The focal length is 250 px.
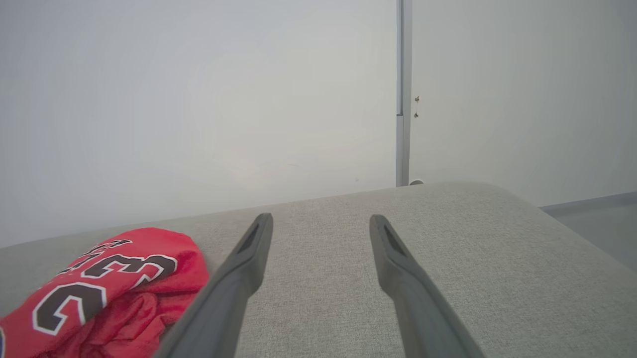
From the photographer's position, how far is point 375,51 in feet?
1.655

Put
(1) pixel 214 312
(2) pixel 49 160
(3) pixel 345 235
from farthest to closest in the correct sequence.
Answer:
1. (2) pixel 49 160
2. (3) pixel 345 235
3. (1) pixel 214 312

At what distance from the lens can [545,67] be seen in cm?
61.3

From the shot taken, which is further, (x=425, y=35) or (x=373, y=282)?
(x=425, y=35)

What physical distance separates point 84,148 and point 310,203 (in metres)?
0.520

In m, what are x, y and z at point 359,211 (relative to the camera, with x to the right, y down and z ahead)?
(0.064, 0.051, 0.380)

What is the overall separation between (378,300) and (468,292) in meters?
0.085

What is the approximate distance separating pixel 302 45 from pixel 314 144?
0.206m

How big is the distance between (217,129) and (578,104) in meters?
0.964

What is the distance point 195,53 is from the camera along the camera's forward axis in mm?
477

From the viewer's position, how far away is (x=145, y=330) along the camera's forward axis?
8.17 inches

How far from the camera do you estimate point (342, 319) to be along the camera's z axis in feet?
0.725

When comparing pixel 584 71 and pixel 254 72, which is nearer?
pixel 254 72

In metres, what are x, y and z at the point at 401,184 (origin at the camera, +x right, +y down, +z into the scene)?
(0.222, 0.015, 0.654)

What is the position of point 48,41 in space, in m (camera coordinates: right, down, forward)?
(-0.518, -0.264, 0.440)

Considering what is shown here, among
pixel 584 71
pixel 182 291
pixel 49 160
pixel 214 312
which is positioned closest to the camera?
pixel 214 312

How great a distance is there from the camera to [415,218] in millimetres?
347

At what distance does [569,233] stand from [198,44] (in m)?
0.658

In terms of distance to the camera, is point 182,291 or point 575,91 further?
point 575,91

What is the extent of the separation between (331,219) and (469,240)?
0.582 feet

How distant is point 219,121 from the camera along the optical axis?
0.531 metres

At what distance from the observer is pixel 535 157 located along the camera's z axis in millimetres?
711

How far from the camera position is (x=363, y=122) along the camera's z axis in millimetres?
559
